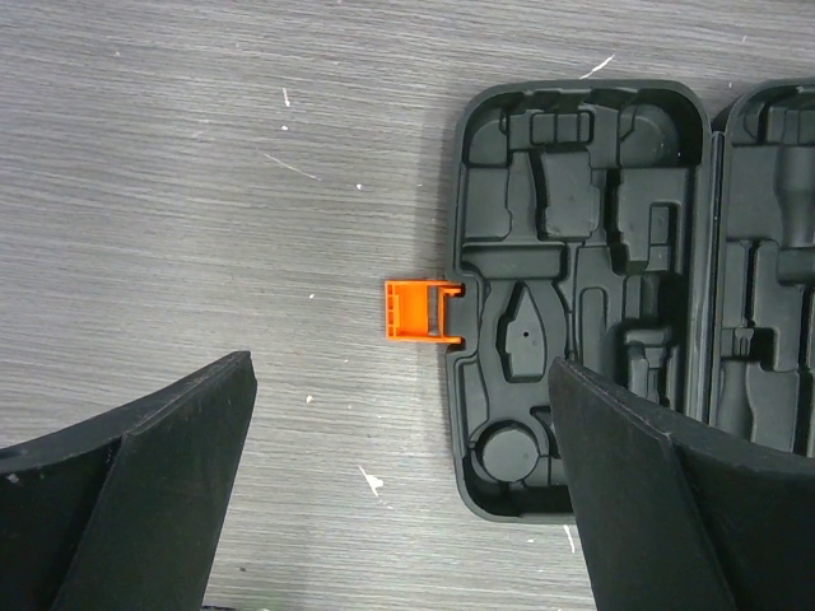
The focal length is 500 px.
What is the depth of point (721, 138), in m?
0.274
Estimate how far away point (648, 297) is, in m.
0.303
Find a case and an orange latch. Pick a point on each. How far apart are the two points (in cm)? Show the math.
Case: pixel (632, 236), depth ≈ 28.3 cm
Orange latch: pixel (409, 315), depth ≈ 30.1 cm
Difference in the image plane ≈ 13.4 cm
Depth difference = 30.1 - 28.3 = 1.8 cm
Straight-line distance = √(difference in the image plane² + depth difference²) = √(13.4² + 1.8²) = 13.5 cm
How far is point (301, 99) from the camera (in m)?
0.295
